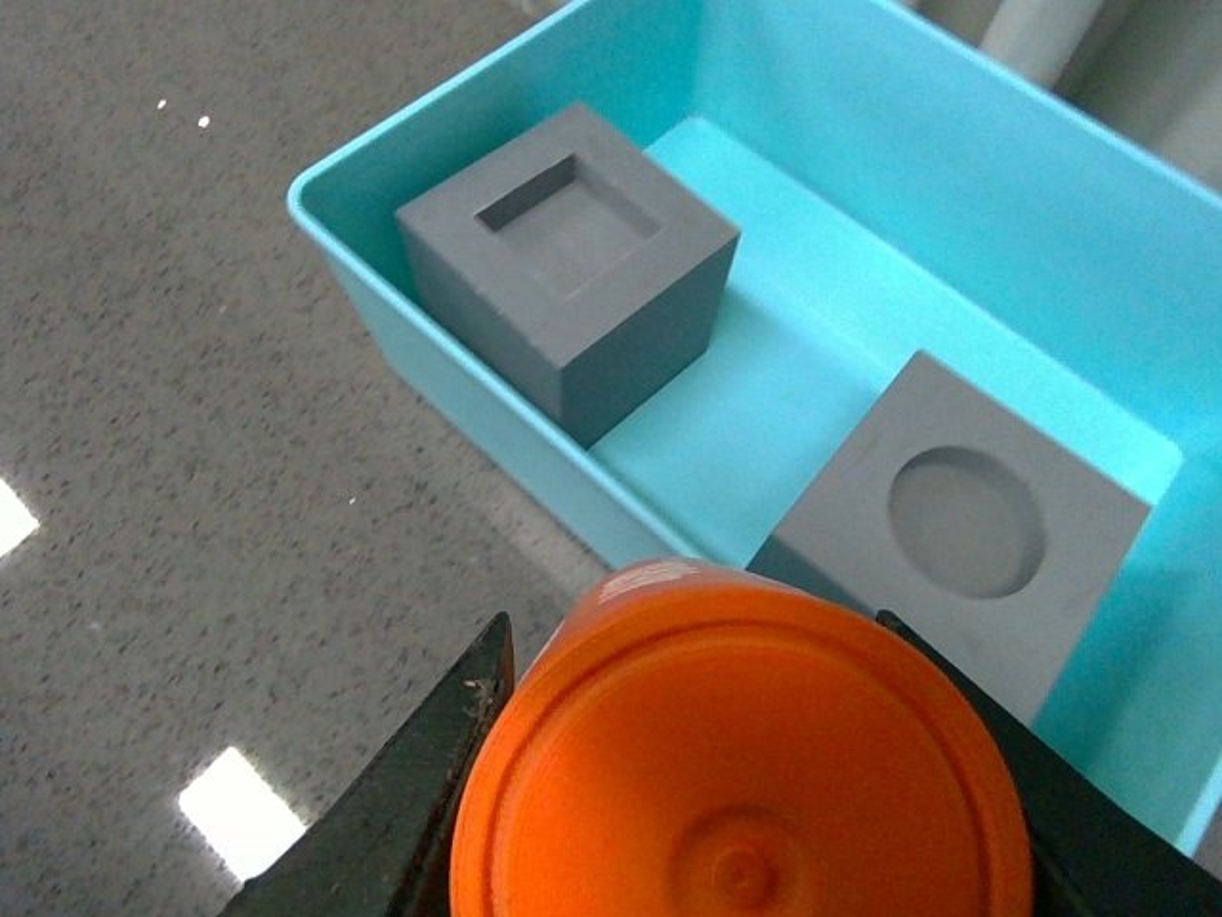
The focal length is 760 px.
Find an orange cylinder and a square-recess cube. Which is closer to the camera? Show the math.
Orange cylinder: pixel (718, 746), depth ≈ 6.4 cm
Square-recess cube: pixel (562, 256), depth ≈ 28.4 cm
Comparison: 6.4 < 28.4
Answer: orange cylinder
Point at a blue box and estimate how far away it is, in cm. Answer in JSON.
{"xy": [923, 205], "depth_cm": 35.6}
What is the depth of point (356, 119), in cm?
40.2
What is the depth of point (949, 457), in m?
0.247
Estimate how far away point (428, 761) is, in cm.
6.9
